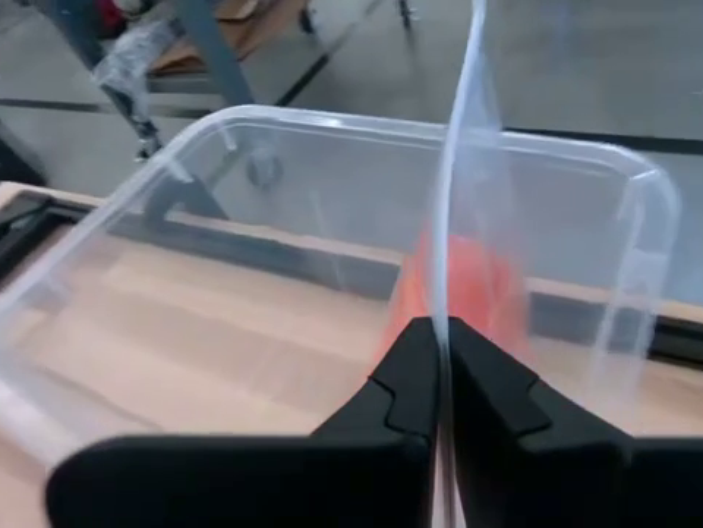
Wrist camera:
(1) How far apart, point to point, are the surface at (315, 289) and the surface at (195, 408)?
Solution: Approximately 120 millimeters.
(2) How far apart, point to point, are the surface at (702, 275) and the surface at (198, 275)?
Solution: Approximately 1093 millimeters.
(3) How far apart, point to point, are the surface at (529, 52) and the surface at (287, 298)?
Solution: Approximately 1769 millimeters.
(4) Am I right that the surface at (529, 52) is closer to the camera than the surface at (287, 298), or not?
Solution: No.
